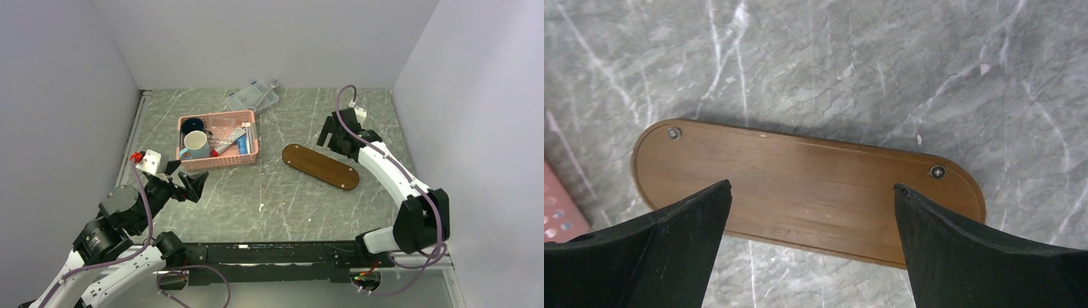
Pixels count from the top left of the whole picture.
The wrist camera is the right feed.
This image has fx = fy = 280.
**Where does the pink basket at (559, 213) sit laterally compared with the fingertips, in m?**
left by 0.262 meters

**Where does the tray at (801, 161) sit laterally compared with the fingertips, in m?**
left by 0.011 meters

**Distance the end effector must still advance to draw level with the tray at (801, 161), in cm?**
6.2 centimeters

